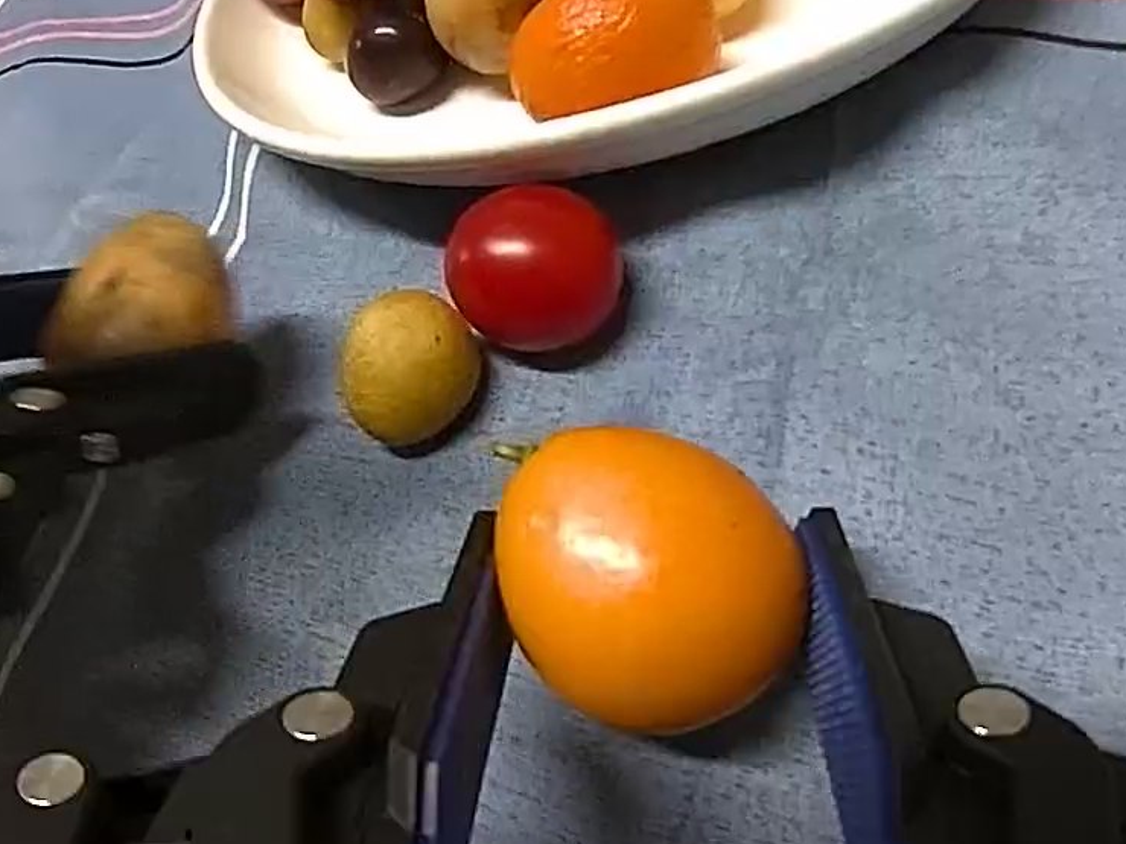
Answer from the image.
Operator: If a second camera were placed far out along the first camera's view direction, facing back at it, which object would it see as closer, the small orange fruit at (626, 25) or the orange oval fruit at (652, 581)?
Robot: the small orange fruit
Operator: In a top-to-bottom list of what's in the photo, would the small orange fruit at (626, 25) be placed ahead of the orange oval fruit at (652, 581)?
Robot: yes
